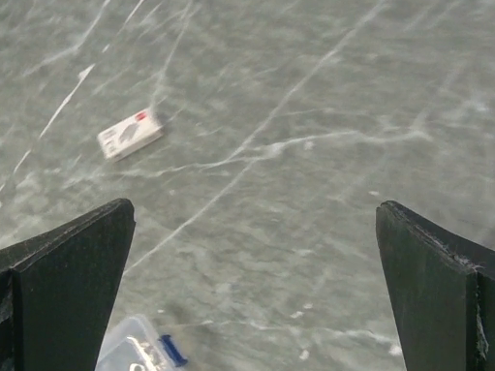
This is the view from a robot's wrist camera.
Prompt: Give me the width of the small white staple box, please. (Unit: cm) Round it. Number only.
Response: 3

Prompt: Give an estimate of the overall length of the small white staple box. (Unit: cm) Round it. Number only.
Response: 6

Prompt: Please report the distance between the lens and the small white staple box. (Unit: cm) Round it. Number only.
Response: 41

